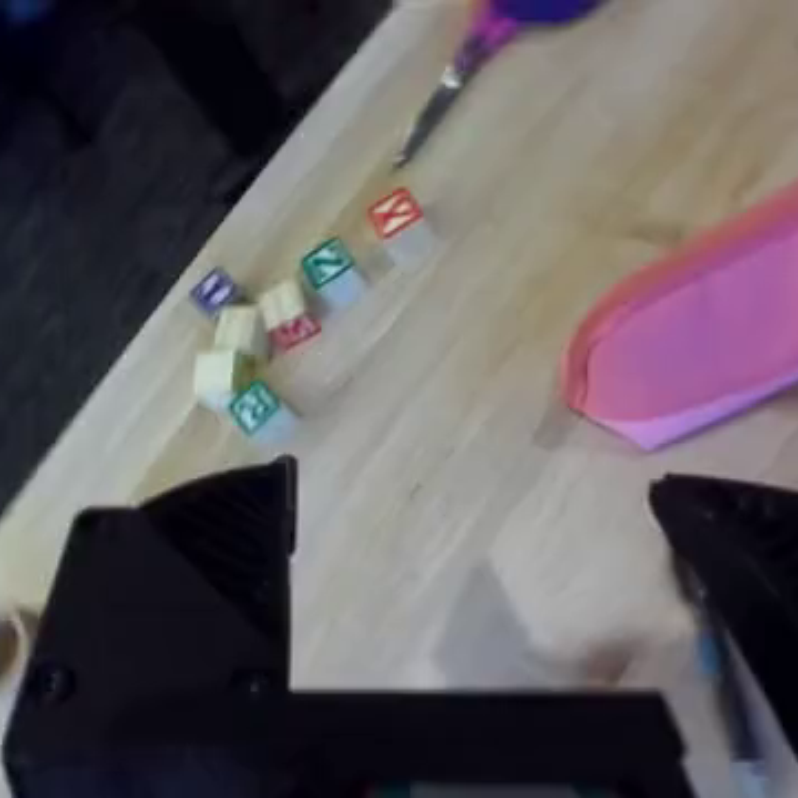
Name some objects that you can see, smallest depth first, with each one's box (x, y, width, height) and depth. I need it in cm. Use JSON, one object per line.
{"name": "blue pen", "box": [674, 563, 95, 235], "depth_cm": 39.1}
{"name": "wooden letter block", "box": [228, 381, 69, 62], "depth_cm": 51.9}
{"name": "wooden letter block", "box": [368, 188, 69, 78], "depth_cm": 52.2}
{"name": "wooden letter block", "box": [301, 237, 65, 76], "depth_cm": 53.1}
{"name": "wooden letter block", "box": [259, 279, 62, 71], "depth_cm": 53.7}
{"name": "wooden letter block", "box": [193, 350, 60, 62], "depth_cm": 54.3}
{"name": "wooden letter block", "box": [215, 306, 53, 53], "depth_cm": 54.7}
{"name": "wooden letter block", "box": [191, 268, 51, 49], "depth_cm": 56.9}

